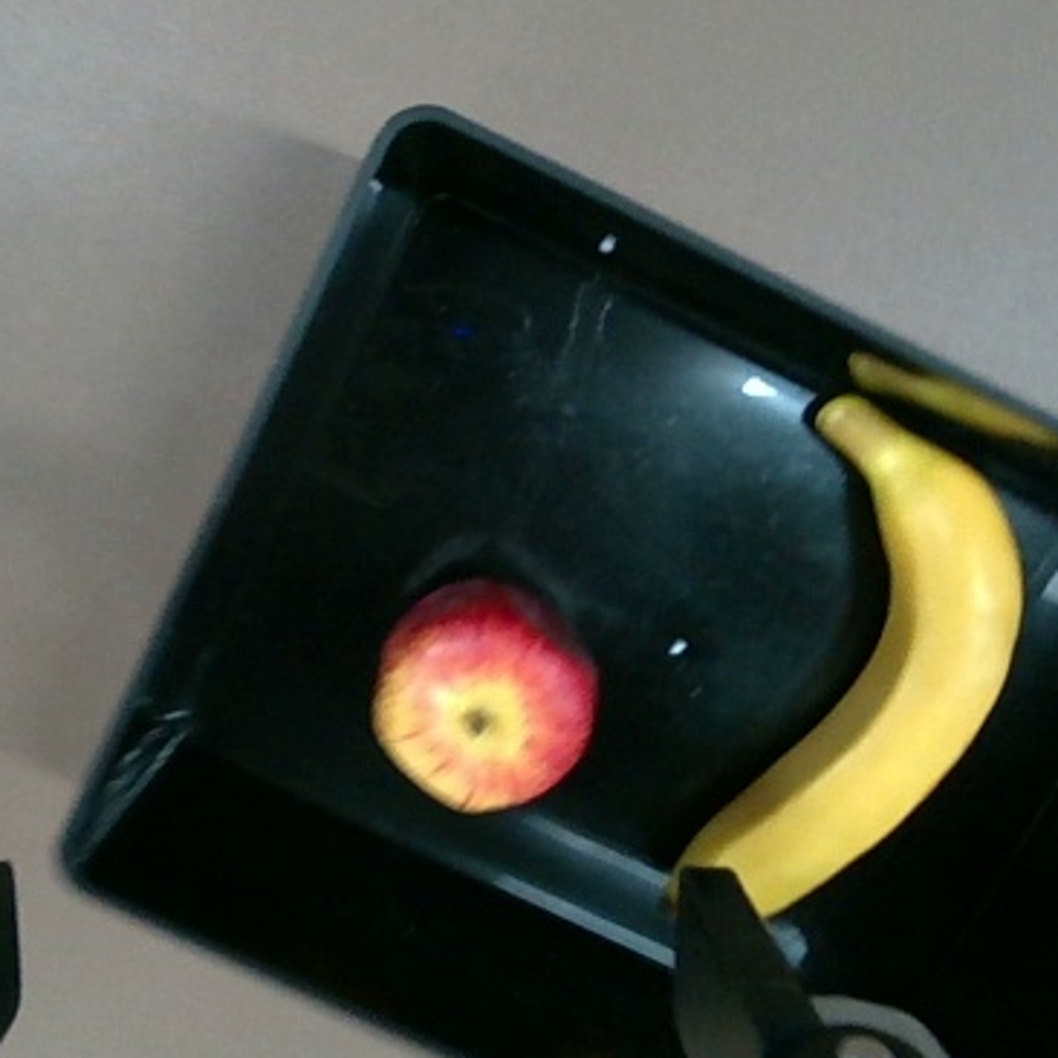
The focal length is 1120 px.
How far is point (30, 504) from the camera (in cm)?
40.7
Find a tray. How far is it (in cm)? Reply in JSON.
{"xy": [539, 388], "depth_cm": 38.9}
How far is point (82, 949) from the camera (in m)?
0.438
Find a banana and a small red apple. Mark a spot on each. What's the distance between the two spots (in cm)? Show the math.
Banana: pixel (833, 796), depth ≈ 36.7 cm
Small red apple: pixel (487, 686), depth ≈ 34.1 cm
Gap across the image ≈ 12.3 cm
Depth gap = 36.7 - 34.1 = 2.6 cm
Total distance = √(gap across the image² + depth gap²) = √(12.3² + 2.6²) = 12.6 cm
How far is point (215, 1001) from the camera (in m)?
0.439
